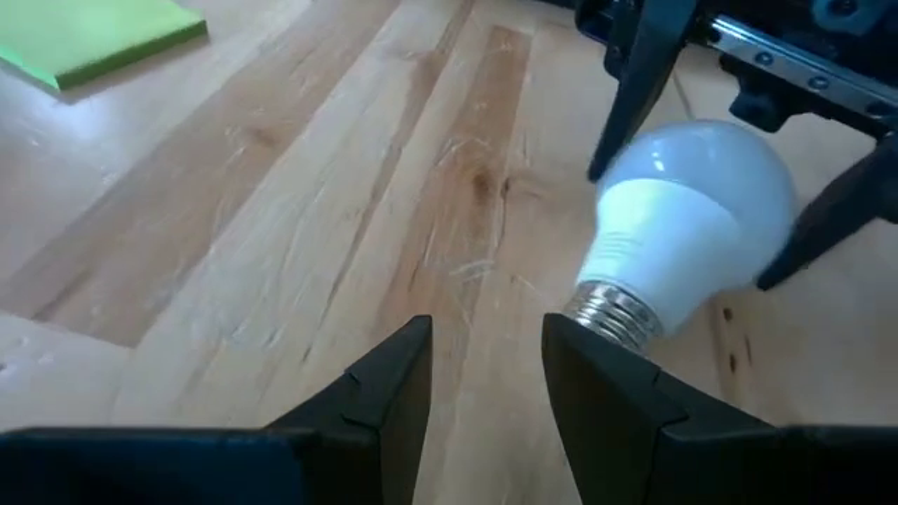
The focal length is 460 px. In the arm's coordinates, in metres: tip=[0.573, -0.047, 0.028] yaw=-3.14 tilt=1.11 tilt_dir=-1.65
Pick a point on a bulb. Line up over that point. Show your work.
Bulb: pixel (696, 191)
Going straight down, the gripper lands at: (471, 391)
Offset right in the image ≈ 0.055 m
Offset up in the image ≈ 0.037 m
Image right, in the arm's axes = (cos(yaw), sin(yaw)) = (cos(-3.14), sin(-3.14)) = (-1.000, -0.002)
Image up, in the arm's axes = (-sin(yaw), cos(yaw)) = (0.002, -1.000)
Move = offset right × image right + offset up × image up = 0.055 × (-1.000, -0.002) + 0.037 × (0.002, -1.000) = (-0.055, -0.037) m
Target = tip + move = (0.573, -0.047) + (-0.055, -0.037) = (0.518, -0.084) m
Distance to move = √((-0.055)² + (-0.037)²) = 0.066 m
Lined up before the move (within 0.02 m)? 0.066 ≥ 0.02, so no
